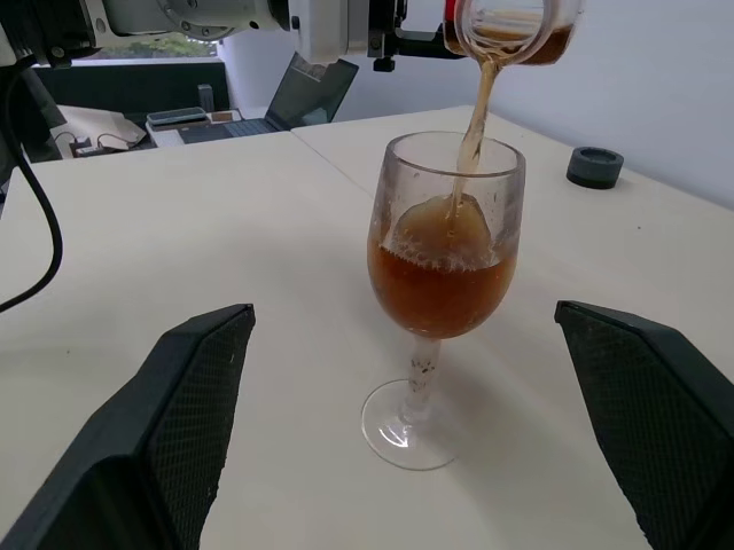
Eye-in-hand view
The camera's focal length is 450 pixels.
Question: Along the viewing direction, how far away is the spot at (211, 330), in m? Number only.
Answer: 0.080

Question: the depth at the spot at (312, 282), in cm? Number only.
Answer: 39.8

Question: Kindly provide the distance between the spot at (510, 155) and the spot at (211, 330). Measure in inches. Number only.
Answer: 6.4

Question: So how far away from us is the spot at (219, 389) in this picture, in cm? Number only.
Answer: 8.0

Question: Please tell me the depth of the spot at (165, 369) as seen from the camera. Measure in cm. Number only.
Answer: 6.8

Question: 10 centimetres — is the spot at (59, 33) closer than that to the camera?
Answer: No

